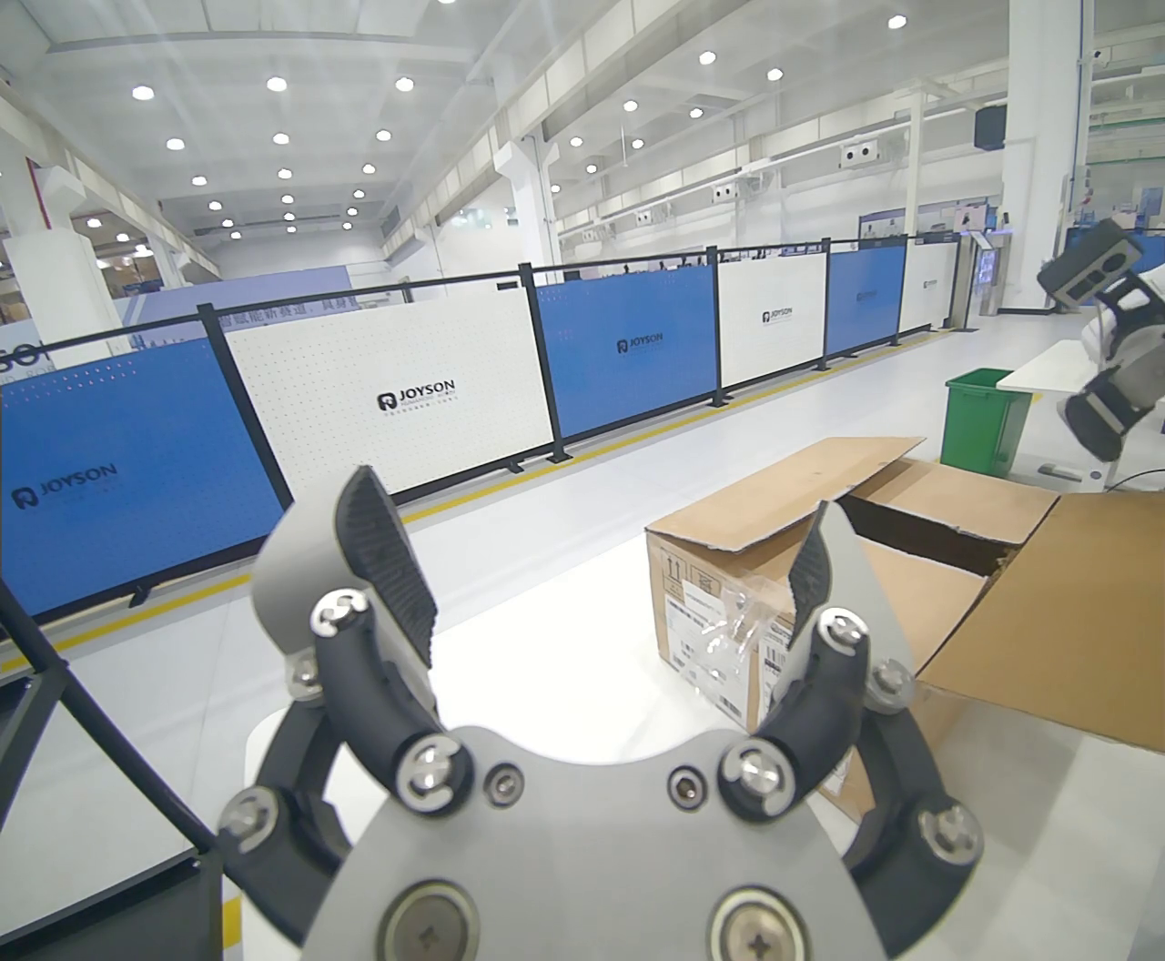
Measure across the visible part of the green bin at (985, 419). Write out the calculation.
Actual span ~ 31.7 cm
Opposite edges: (946, 411), (1022, 428)
Span in pixels = sqrt((1022 - 946)**2 + (428 - 411)**2) = 78 px
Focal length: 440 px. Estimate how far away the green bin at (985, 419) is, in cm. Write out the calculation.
Depth = focal length * actual span / span in pixels = 440 * 31.7 / 78 = 178.8 cm
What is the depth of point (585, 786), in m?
0.06
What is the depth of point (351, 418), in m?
2.10
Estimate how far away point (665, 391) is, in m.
3.05
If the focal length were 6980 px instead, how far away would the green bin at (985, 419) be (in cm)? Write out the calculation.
Depth = focal length * actual span / span in pixels = 6980 * 31.7 / 78 = 2836.7 cm
